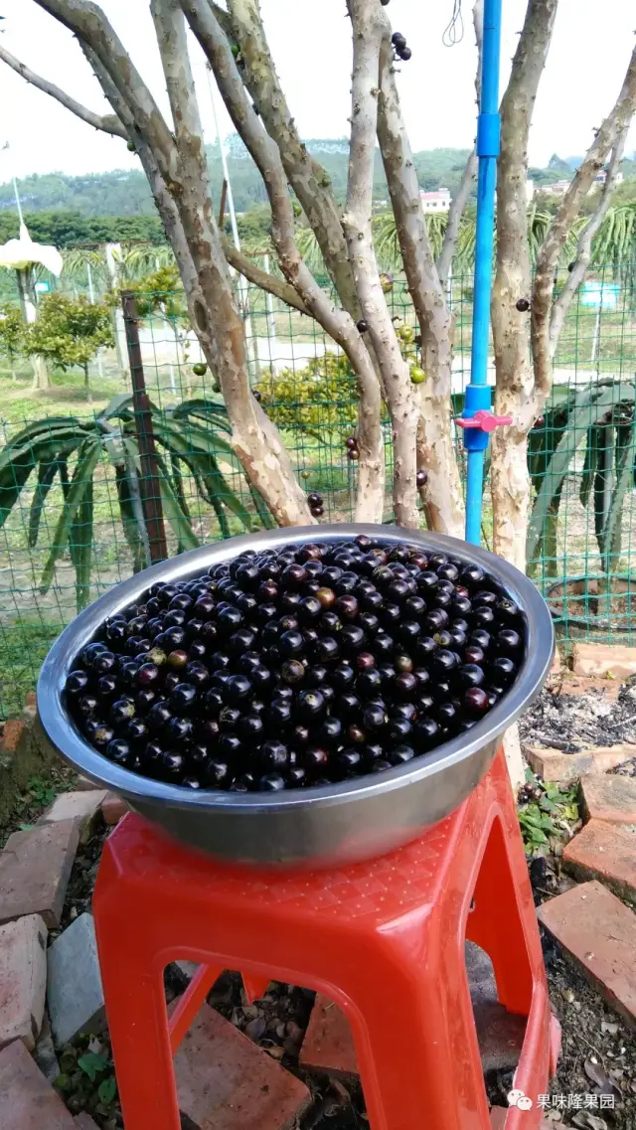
(1) Distance, the stainless steel bowl near x=313, y=809 to the red brick near x=329, y=1040?
Solution: It comes to 523 mm.
(2) Along the viewing direction, how far away is the white bark branch near x=423, y=307?
Solution: Close to 1237 mm.
(3) How far back from the lens is the red brick near x=329, y=1040?
Solution: Approximately 1072 mm.
(4) The point at x=224, y=361 vs the point at x=419, y=588: how much deeper into the scene is the first?
Solution: Roughly 293 mm farther from the camera.
(5) Where along the depth axis is the stainless steel bowl, counting from the camera?
Solution: 672 mm from the camera.
